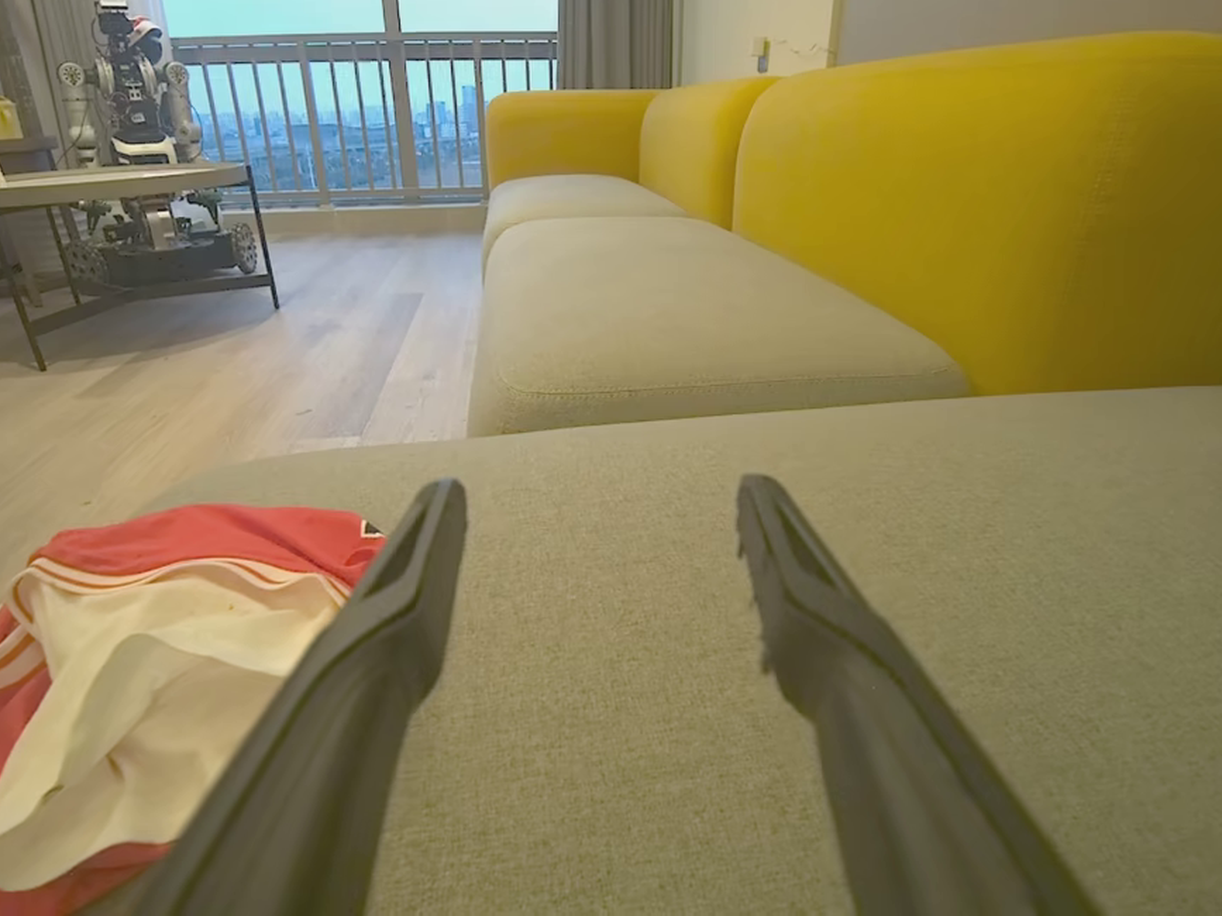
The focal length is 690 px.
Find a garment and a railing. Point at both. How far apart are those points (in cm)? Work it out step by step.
Garment: at (41, 734), depth ≈ 22.1 cm
Railing: at (348, 110), depth ≈ 377.0 cm
Offset across the image ≈ 225.2 cm
Depth offset = 377.0 − 22.1 = 354.9 cm
Total distance = √(offset across the image² + depth offset²) = √(225.2² + 354.9²) = 420.3 cm
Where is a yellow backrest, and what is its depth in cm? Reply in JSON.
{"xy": [1050, 195], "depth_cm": 71.2}
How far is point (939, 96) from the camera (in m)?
0.91
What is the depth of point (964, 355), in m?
0.84
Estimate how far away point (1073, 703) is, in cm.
27.6
